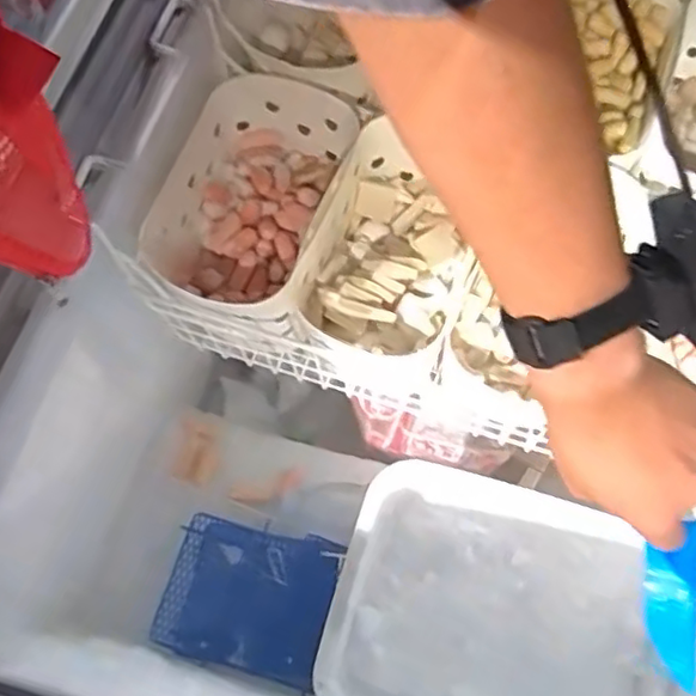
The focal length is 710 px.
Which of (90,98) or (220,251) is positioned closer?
(90,98)

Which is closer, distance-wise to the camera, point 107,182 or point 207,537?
point 107,182

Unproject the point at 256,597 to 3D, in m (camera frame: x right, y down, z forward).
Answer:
(-0.103, 0.284, 0.806)

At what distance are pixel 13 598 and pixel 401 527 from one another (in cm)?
38.5

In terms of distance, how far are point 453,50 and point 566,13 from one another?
0.157ft

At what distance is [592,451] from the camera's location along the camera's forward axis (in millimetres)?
346

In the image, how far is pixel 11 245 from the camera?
1.388 ft

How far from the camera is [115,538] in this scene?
0.817m

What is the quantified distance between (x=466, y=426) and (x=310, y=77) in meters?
0.415

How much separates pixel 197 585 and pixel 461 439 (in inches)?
13.96

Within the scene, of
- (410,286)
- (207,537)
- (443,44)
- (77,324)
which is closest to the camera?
(443,44)

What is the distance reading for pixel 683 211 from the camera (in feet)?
0.942

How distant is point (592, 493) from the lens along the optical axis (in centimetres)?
36.7

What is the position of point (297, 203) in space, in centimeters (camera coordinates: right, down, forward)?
(-5.4, -15.6, 79.0)

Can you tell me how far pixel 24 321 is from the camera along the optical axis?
584mm

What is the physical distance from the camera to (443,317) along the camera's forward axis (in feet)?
2.413

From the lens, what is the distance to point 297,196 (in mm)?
793

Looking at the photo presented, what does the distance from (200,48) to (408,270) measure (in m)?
0.297

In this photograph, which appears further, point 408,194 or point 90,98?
point 408,194

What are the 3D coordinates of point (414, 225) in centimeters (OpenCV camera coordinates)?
(7.4, -13.3, 77.8)

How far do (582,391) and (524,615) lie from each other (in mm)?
535

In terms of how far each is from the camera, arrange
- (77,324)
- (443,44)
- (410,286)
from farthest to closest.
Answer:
(410,286) > (77,324) > (443,44)

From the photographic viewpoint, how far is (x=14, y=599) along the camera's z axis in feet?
2.197
